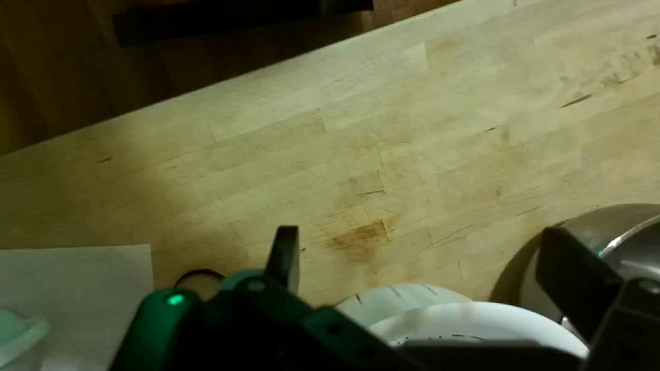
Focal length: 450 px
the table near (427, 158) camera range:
408 mm
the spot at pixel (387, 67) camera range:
386 mm
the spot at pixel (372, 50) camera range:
381 mm
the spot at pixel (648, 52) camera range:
419 mm
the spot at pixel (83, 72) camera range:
1046 mm
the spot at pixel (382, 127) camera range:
396 mm
